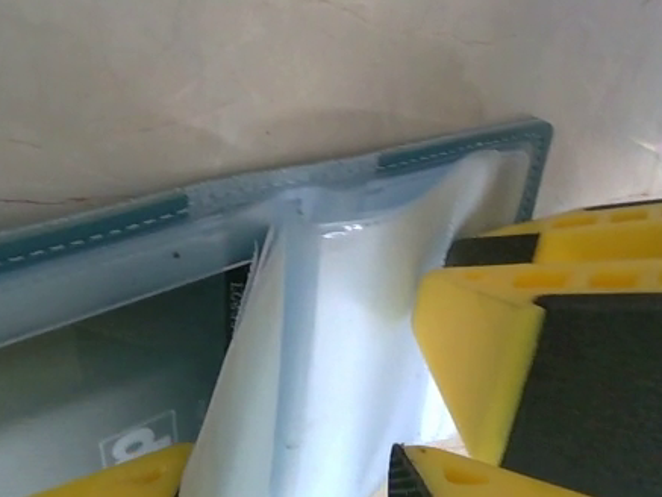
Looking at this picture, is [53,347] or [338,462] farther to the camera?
[338,462]

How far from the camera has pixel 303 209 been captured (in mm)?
111

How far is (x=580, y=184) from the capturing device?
18.2 centimetres

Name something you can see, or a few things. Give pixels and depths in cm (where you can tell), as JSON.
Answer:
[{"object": "clear sleeve leaf", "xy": [308, 340]}, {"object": "dark card", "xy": [81, 393], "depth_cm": 9.7}, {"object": "card holder", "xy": [5, 271], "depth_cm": 8.2}]

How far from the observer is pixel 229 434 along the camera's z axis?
0.318 feet

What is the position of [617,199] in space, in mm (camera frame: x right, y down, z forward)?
(94, -16, 201)

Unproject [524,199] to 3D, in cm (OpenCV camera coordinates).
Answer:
(5.1, -1.3, 16.0)

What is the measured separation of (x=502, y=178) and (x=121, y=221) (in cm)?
9.3

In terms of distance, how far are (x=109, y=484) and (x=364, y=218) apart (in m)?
0.066

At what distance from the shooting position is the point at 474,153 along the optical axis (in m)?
0.137

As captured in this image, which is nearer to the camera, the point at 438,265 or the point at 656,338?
the point at 656,338

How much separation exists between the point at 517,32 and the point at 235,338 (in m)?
0.092

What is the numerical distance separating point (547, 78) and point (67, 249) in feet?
0.387

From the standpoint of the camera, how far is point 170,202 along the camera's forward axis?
0.323 ft

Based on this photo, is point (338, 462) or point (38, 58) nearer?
point (38, 58)

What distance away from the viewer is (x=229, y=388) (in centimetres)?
9.8

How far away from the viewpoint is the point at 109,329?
3.76 inches

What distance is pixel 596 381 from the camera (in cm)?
9.4
